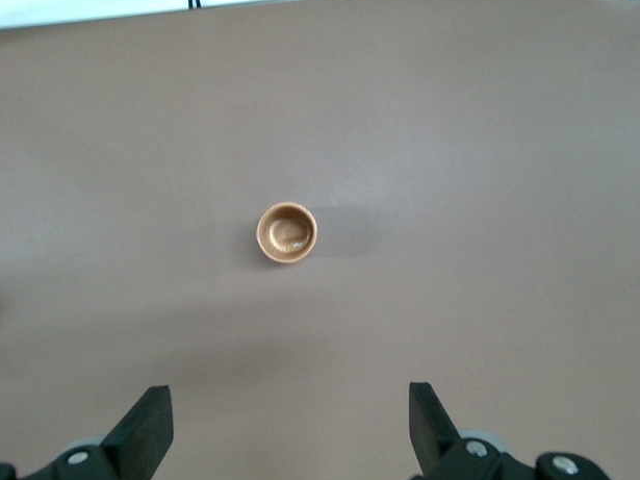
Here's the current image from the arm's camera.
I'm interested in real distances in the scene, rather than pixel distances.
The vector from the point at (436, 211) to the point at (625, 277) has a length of 35.0 centimeters.
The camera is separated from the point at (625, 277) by 68.8 centimeters.
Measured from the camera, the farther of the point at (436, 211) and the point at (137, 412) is the point at (436, 211).
